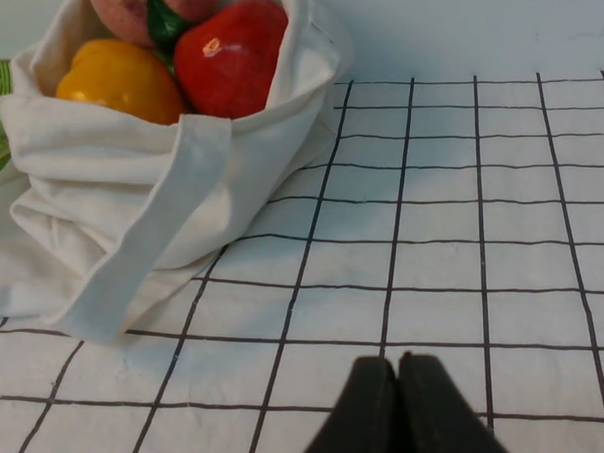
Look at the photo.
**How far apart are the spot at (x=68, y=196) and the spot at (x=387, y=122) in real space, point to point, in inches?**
9.0 in.

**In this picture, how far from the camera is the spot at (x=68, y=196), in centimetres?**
40.4 cm.

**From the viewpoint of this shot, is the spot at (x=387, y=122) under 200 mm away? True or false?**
False.

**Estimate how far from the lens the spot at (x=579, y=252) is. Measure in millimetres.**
385 mm.

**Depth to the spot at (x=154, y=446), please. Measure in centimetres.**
32.0 cm.

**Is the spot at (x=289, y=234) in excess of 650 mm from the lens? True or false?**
False.

